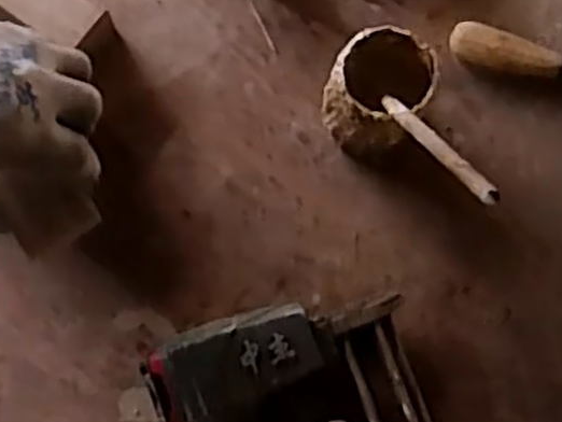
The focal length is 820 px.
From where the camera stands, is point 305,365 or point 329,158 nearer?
point 305,365

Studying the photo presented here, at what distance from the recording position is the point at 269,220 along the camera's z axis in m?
0.58

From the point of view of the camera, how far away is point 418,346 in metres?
0.57

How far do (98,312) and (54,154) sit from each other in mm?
169

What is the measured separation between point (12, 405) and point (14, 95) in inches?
9.68

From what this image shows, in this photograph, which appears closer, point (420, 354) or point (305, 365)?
point (305, 365)

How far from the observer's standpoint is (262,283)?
1.870ft

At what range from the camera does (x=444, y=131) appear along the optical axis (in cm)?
59.1

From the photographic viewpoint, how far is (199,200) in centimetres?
57.9

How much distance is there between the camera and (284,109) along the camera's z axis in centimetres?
58.7

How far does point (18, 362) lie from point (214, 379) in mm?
143

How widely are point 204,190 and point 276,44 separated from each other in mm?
121

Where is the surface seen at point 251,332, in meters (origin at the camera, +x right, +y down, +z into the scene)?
(-0.019, 0.074, 0.514)

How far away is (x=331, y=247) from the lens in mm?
578

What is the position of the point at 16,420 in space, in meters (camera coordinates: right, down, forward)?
(-0.173, 0.136, 0.548)

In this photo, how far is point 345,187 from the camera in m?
0.58

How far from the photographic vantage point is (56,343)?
1.823ft

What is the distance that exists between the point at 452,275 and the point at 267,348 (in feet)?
0.50

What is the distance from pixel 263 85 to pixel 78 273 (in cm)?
18.5

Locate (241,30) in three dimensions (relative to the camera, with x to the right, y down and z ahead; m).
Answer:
(-0.029, -0.134, 0.596)
